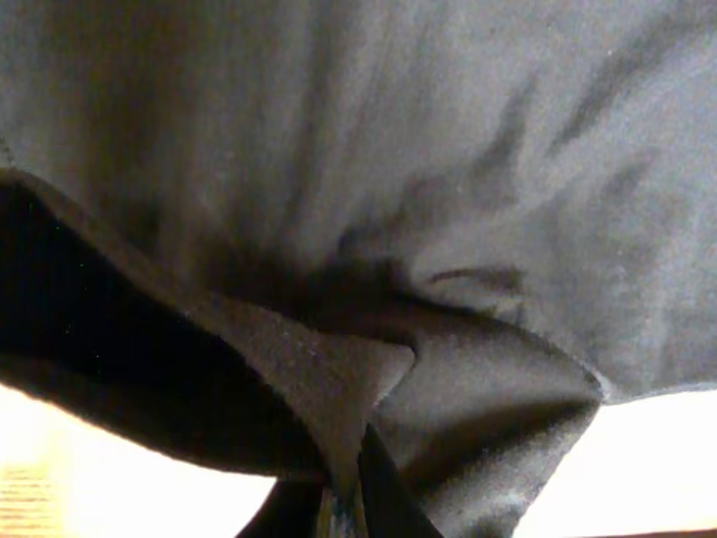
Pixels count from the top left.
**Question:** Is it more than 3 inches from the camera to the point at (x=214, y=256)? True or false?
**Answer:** true

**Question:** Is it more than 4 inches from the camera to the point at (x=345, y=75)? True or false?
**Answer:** true

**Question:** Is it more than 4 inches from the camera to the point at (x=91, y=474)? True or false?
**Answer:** true

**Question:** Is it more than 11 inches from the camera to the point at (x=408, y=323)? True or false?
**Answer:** false

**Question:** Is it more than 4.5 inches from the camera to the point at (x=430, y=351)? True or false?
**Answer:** true

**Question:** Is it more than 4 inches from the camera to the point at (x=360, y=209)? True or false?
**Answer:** true

